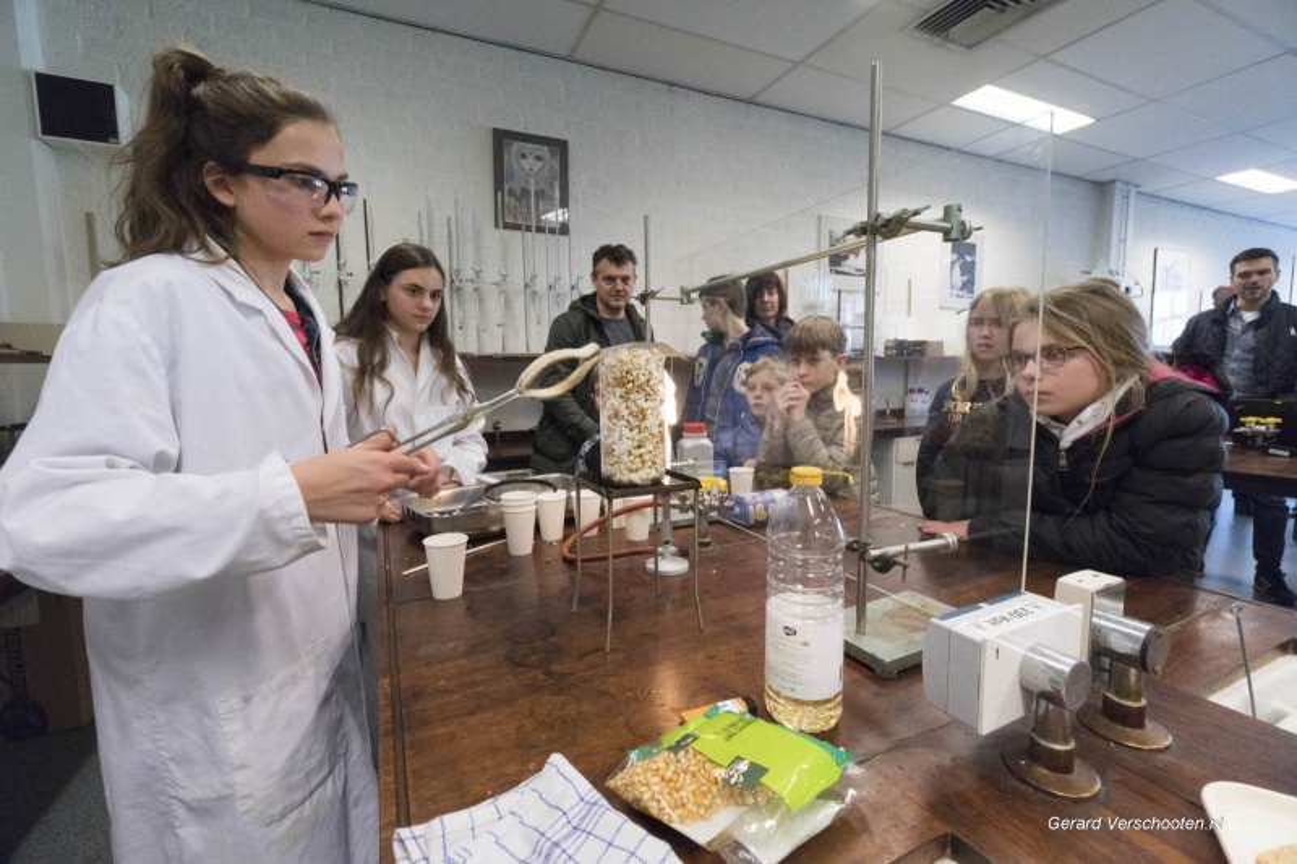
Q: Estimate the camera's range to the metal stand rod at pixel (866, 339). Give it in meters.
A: 0.928 m.
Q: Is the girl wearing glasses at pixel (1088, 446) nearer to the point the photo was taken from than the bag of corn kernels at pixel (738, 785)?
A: Nope.
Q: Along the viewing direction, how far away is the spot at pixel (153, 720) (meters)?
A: 0.912 m.
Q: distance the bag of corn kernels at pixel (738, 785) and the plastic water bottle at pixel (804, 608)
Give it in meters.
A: 0.216 m.
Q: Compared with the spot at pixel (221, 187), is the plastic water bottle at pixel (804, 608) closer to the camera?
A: Yep.
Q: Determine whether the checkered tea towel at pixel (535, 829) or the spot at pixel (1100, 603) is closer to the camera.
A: The checkered tea towel at pixel (535, 829).
